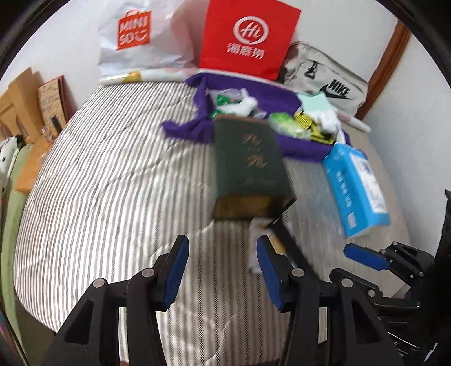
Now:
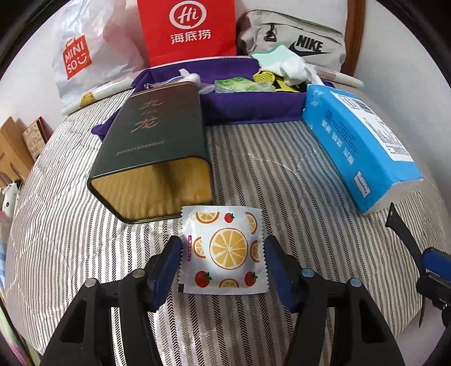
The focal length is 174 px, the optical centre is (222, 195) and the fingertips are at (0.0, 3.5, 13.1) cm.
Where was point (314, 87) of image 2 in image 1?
[339, 146]
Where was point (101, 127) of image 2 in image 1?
[177, 127]
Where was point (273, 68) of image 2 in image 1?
[313, 115]
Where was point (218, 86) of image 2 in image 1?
[272, 120]
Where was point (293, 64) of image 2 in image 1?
[328, 118]
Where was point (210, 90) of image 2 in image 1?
[261, 117]
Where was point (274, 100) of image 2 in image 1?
[311, 149]
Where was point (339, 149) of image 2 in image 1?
[343, 195]
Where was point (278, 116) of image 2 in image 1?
[308, 157]
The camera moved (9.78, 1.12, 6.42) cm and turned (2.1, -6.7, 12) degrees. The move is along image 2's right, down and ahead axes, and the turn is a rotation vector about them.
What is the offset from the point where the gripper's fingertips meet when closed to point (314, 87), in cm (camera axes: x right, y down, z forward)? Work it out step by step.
In image 1: (339, 146)
Lens distortion: too large to triangulate
Depth ≈ 15.7 cm
Right of the camera ≈ 11.0 cm
Down from the camera ≈ -13.0 cm
Offset = (right, down, depth) - fingertips = (11.0, -13.0, 15.7) - (0.0, 3.5, 13.1) = (11.0, -16.5, 2.6) cm
Is that point where the fingertips would close? no
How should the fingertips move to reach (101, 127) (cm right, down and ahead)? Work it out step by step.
In image 1: (177, 127)
Lens distortion: too large to triangulate
Depth ≈ 16.6 cm
Right of the camera ≈ -15.2 cm
Down from the camera ≈ -8.5 cm
Offset = (right, down, depth) - fingertips = (-15.2, -8.5, 16.6) - (0.0, 3.5, 13.1) = (-15.2, -12.0, 3.5) cm
Is that point where the fingertips would close? no
